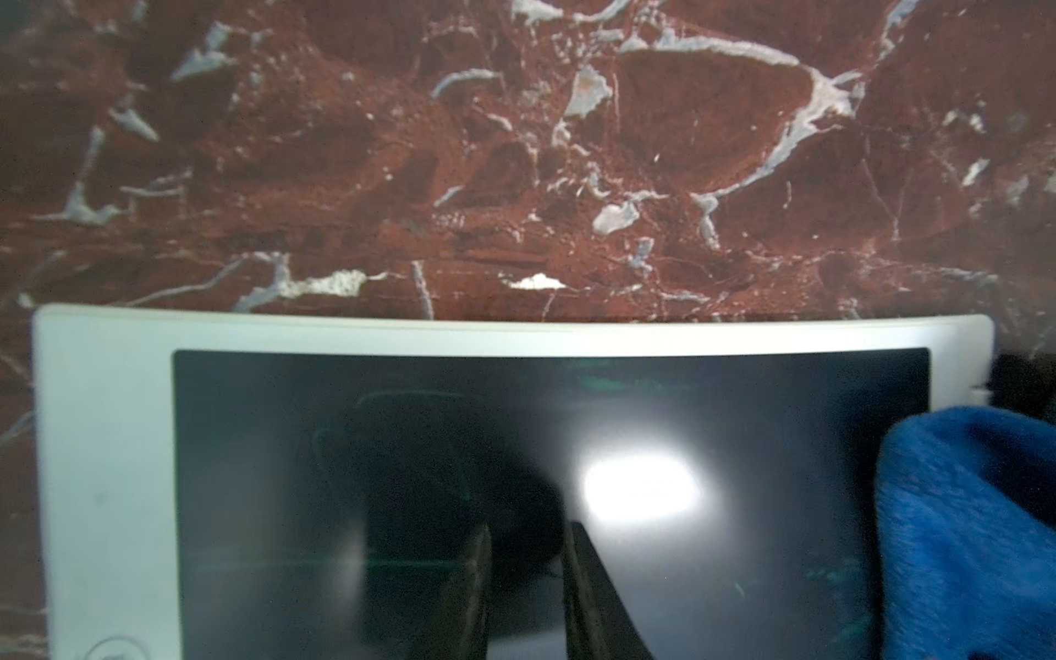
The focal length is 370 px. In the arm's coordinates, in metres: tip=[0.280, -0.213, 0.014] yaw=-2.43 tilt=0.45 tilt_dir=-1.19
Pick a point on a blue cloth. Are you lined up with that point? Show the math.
Blue cloth: at (966, 471)
Where the gripper would land: (524, 526)
Gap right in the image ≈ 0.112 m
Gap up in the image ≈ 0.016 m
Image right, in the arm's axes = (cos(yaw), sin(yaw)) = (cos(-2.43), sin(-2.43)) = (-0.757, -0.653)
Image up, in the arm's axes = (-sin(yaw), cos(yaw)) = (0.653, -0.757)
Move = gap right × image right + gap up × image up = 0.112 × (-0.757, -0.653) + 0.016 × (0.653, -0.757) = (-0.074, -0.085) m
New position = tip + move = (0.280, -0.213) + (-0.074, -0.085) = (0.206, -0.298) m
Distance to move = √((-0.074)² + (-0.085)²) = 0.113 m
Lined up (within 0.02 m)? 0.113 ≥ 0.02, so no
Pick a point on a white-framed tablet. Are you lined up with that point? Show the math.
White-framed tablet: at (111, 356)
Where the gripper would land: (524, 526)
Gap right in the image ≈ -0.097 m
Gap up in the image ≈ 0.045 m
Image right, in the arm's axes = (cos(yaw), sin(yaw)) = (cos(-2.43), sin(-2.43)) = (-0.757, -0.653)
Image up, in the arm's axes = (-sin(yaw), cos(yaw)) = (0.653, -0.757)
Move = gap right × image right + gap up × image up = -0.097 × (-0.757, -0.653) + 0.045 × (0.653, -0.757) = (0.103, 0.029) m
New position = tip + move = (0.280, -0.213) + (0.103, 0.029) = (0.383, -0.184) m
Distance to move = √(0.103² + 0.029²) = 0.107 m
Lined up (within 0.02 m)? 0.107 ≥ 0.02, so no
